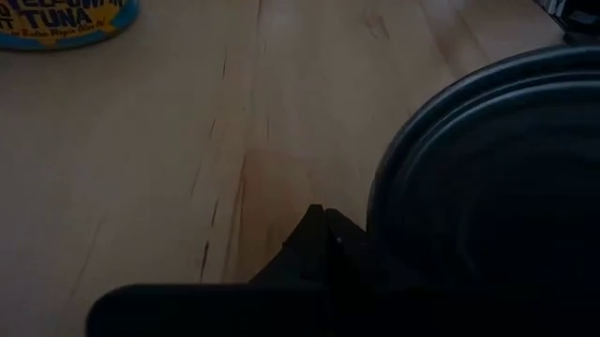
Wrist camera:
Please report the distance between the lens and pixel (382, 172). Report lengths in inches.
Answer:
3.7 inches.
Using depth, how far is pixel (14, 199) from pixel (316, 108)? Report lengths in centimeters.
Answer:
11.6 centimeters.
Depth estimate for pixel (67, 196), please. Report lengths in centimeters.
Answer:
9.3 centimeters.
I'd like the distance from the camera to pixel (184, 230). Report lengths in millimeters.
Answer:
97 millimeters.
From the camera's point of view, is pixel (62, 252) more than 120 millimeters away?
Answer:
No.
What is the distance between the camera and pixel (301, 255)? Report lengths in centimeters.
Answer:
6.9 centimeters.
